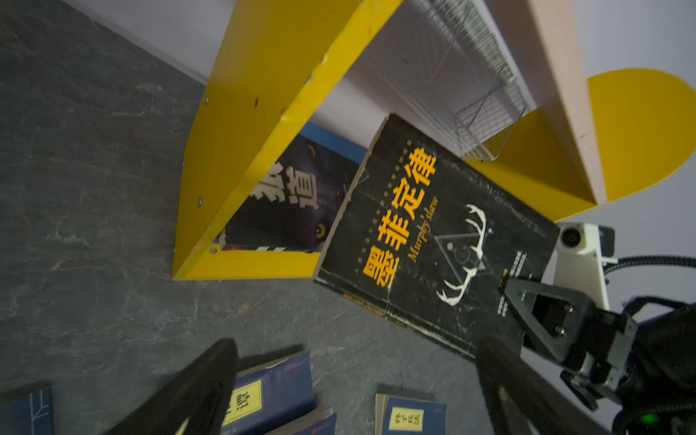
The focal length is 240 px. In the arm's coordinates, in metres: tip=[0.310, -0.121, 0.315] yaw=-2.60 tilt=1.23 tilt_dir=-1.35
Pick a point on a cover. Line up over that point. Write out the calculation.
Cover: at (431, 233)
Going straight down, the gripper lands at: (174, 392)
Offset right in the picture ≈ 0.105 m
Offset up in the picture ≈ 0.100 m
Picture right, in the arm's axes = (cos(yaw), sin(yaw)) = (cos(-2.60), sin(-2.60)) = (-0.857, -0.516)
Picture up, in the arm's axes = (-sin(yaw), cos(yaw)) = (0.516, -0.857)
Move = offset right × picture right + offset up × picture up = 0.105 × (-0.857, -0.516) + 0.100 × (0.516, -0.857) = (-0.038, -0.140) m
Goal = tip + move = (0.310, -0.121) + (-0.038, -0.140) = (0.272, -0.261) m
Distance to move = √((-0.038)² + (-0.140)²) = 0.145 m
Lined up before the move (within 0.02 m)? 0.145 ≥ 0.02, so no
